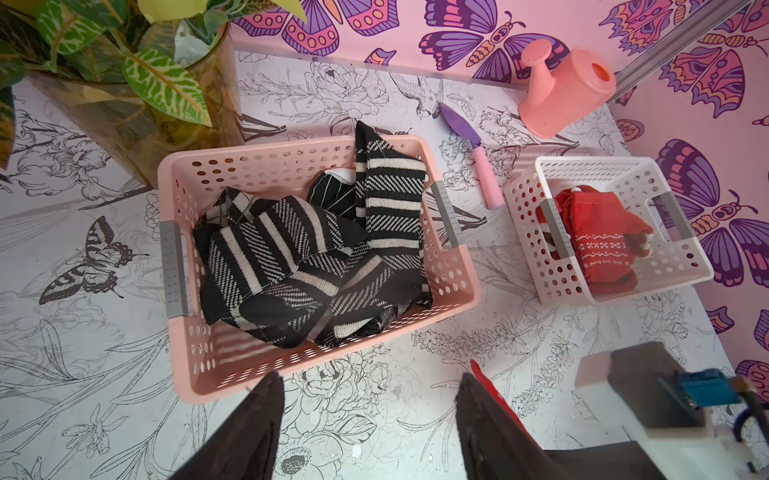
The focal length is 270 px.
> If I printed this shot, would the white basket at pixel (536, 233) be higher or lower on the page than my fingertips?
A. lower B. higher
B
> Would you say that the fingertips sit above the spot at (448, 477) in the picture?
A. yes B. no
A
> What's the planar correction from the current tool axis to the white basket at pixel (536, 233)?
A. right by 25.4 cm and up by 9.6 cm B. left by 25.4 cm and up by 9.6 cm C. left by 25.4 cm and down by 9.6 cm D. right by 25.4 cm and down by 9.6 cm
D
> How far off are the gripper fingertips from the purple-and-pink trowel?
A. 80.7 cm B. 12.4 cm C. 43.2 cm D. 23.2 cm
C
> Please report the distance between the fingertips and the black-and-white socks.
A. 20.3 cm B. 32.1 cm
A
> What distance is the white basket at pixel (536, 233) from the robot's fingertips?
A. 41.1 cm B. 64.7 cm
A
